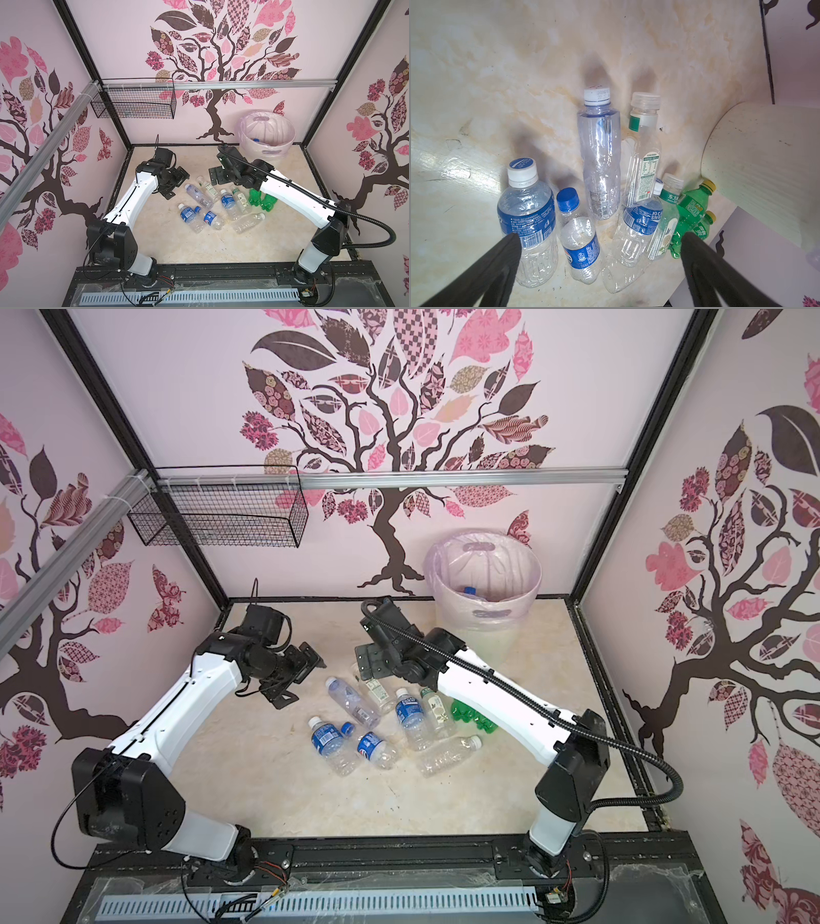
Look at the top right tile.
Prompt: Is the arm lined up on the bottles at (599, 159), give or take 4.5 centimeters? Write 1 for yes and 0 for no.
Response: 1

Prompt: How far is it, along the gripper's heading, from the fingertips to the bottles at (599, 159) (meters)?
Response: 0.124

